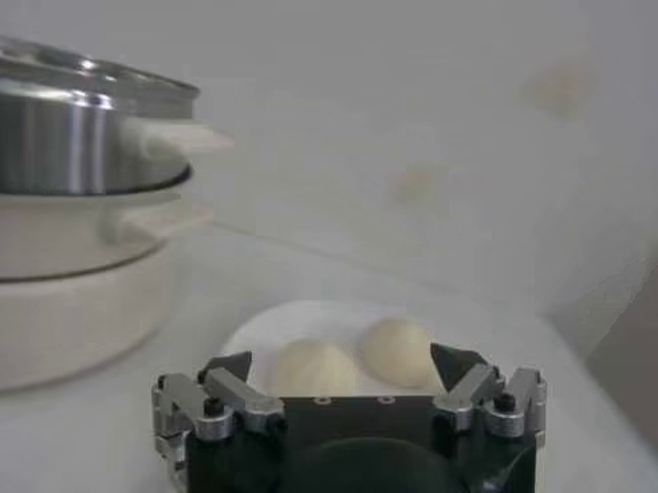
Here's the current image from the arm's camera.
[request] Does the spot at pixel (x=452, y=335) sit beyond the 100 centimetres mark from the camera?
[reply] no
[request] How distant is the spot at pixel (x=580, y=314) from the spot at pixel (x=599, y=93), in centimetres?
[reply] around 32 centimetres
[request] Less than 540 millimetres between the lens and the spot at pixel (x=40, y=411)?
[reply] yes
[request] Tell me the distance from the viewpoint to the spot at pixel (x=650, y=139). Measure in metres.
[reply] around 0.60 metres
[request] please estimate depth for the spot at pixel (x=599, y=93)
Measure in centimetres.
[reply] around 59 centimetres
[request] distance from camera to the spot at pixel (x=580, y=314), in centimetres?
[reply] around 67 centimetres
